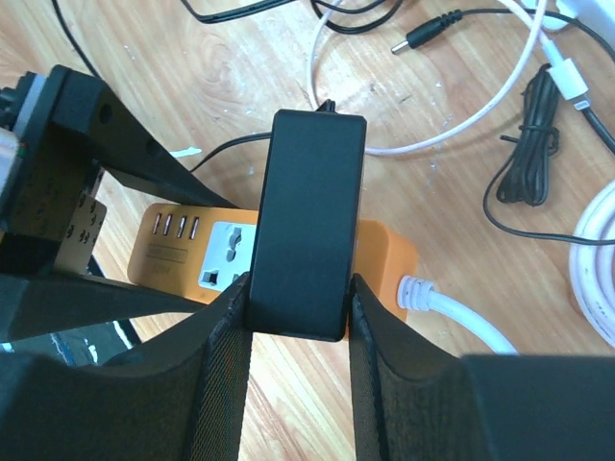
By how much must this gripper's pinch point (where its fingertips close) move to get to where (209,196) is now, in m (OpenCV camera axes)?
(-0.048, -0.036, 0.065)

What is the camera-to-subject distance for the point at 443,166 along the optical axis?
20.5cm

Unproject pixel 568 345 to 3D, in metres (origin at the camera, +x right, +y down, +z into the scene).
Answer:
(0.124, 0.054, 0.192)

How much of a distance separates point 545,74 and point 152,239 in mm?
208

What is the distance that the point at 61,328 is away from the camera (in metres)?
0.159

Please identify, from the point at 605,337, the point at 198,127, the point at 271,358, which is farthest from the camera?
the point at 198,127

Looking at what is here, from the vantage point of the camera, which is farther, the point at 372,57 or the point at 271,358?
the point at 372,57

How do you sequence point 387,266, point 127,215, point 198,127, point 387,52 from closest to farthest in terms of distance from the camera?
point 387,266
point 387,52
point 198,127
point 127,215

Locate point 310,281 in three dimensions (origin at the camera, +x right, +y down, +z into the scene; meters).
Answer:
(0.001, 0.015, 0.122)

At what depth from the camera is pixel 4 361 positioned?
0.114ft

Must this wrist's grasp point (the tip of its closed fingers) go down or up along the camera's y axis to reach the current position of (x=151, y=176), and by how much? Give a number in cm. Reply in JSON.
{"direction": "up", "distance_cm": 4.3}

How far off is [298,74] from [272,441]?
201 millimetres

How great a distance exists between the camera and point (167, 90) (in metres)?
0.267

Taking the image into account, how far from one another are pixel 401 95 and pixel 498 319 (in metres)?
0.123

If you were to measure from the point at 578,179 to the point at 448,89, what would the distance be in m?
0.073

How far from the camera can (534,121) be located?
0.575ft

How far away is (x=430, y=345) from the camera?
7.9 centimetres

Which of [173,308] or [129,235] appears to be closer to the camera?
[173,308]

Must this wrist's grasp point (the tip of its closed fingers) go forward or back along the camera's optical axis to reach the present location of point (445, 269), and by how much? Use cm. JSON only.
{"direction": "forward", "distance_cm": 6.1}

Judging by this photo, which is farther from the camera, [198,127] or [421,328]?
[198,127]

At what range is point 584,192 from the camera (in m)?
0.183

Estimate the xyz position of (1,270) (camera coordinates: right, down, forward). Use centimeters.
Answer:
(-11.7, 1.5, 15.9)

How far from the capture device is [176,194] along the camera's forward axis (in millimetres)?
208

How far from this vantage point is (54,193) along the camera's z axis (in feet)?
0.532

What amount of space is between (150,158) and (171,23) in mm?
126

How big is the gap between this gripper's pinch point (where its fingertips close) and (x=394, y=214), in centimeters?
8.8

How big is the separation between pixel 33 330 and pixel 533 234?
205 mm
